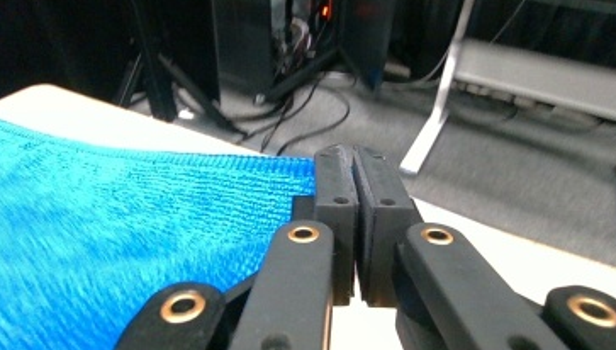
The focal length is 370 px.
### How far is the spot at (333,124) from me, looking through this camera in m? Leave out the unit.
1.57

### How far is the spot at (129,114) from me, looking through this camera in m? Leave out the unit.
0.48

### How far is the spot at (123,118) from me, looking through this camera in m? Leave out the unit.
0.47

### How far is the spot at (579,104) from me, looking through this camera in m? Leave out the unit.
1.26

